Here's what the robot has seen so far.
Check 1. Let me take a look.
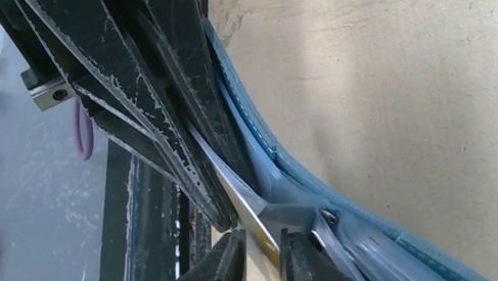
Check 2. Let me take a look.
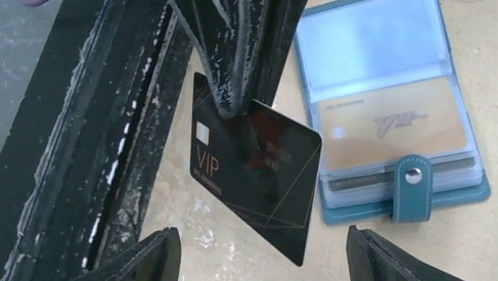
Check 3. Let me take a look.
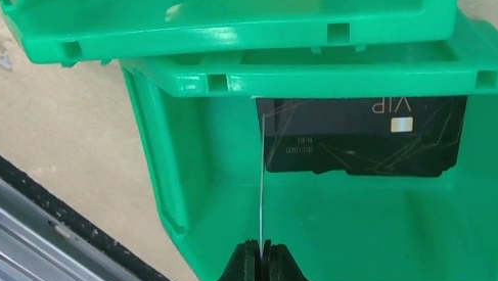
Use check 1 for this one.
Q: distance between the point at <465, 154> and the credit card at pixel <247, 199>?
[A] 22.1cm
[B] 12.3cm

[B] 12.3cm

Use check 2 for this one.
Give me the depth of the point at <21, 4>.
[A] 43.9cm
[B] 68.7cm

[A] 43.9cm

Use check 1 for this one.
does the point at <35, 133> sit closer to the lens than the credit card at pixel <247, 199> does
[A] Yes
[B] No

[B] No

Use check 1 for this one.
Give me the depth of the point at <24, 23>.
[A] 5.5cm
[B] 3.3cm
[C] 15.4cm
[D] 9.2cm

[C] 15.4cm

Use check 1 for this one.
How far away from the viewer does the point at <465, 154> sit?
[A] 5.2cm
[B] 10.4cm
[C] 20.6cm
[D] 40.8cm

[C] 20.6cm

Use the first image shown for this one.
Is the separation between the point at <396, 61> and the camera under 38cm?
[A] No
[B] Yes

[B] Yes

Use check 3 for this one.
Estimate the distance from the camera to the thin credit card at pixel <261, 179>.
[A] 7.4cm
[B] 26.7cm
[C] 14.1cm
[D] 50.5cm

[B] 26.7cm

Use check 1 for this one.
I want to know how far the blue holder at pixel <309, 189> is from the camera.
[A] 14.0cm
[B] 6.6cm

[A] 14.0cm

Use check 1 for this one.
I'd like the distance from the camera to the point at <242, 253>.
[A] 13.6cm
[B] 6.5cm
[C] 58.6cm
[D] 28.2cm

[A] 13.6cm

